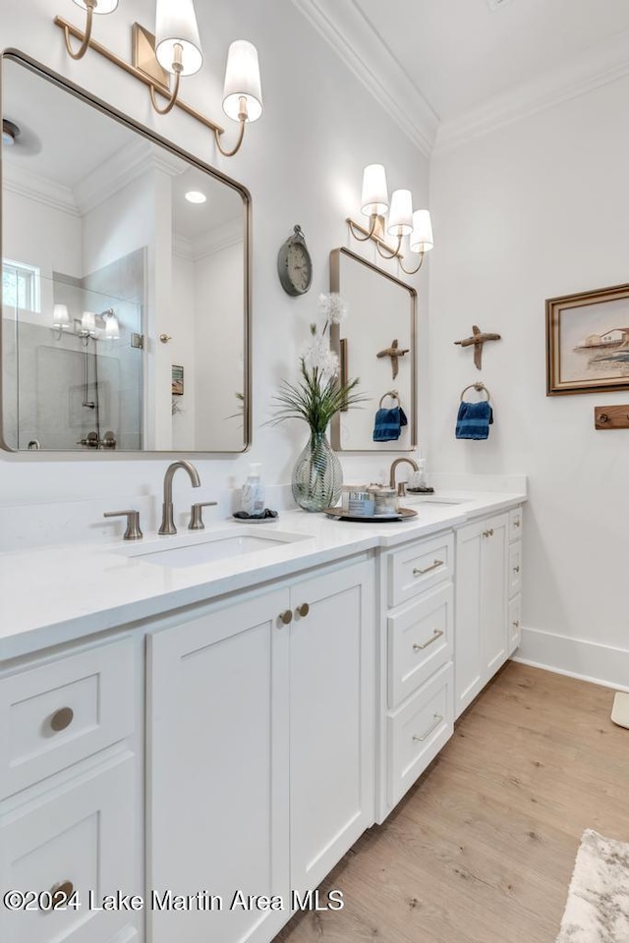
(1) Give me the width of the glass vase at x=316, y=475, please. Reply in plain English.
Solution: The physical width of the glass vase at x=316, y=475 comes out to 0.17 meters.
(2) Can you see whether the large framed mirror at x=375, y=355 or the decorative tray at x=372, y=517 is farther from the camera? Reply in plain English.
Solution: Of the pair the large framed mirror at x=375, y=355 and the decorative tray at x=372, y=517, the one farther out is the large framed mirror.
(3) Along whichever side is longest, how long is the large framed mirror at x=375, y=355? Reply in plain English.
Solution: Tip to tip, the large framed mirror at x=375, y=355 measures about 0.83 meters.
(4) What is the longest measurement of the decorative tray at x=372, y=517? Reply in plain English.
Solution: The actual length of the decorative tray at x=372, y=517 is close to 0.28 meters.
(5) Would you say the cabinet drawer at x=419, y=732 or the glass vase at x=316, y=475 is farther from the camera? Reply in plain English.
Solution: Of the cabinet drawer at x=419, y=732 and the glass vase at x=316, y=475, the one with the larger depth is the glass vase.
